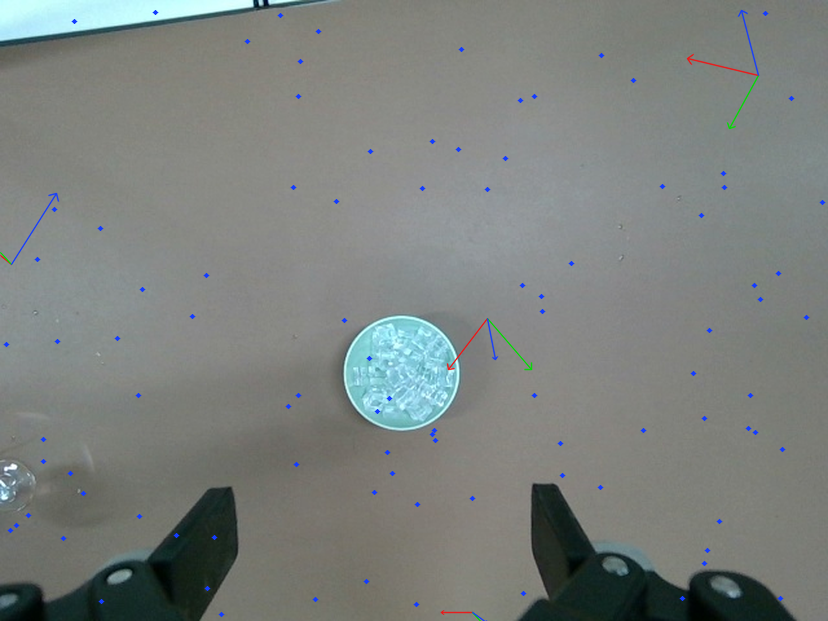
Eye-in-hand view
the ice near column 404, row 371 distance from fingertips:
0.427 m
